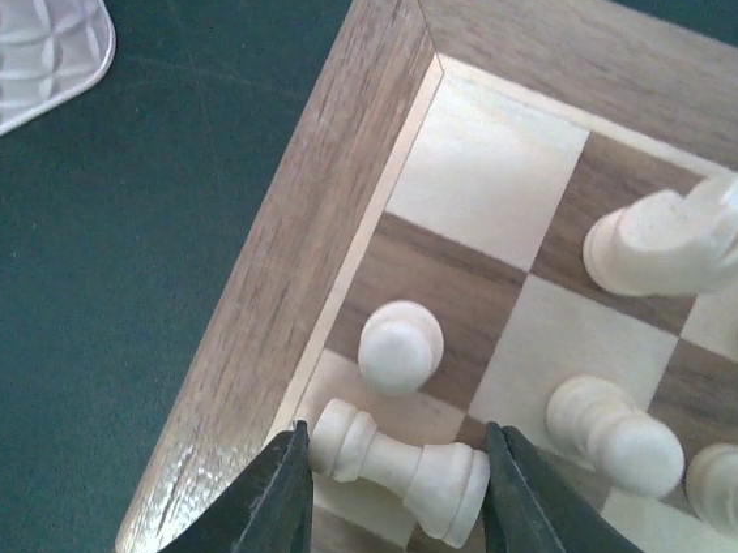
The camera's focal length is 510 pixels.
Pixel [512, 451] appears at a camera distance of 7.8 centimetres.
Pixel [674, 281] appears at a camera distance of 7.0 centimetres.
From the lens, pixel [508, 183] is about 9.9 centimetres away.
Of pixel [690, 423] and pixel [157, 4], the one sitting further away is pixel [157, 4].
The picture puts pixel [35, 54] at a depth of 11.8 centimetres.
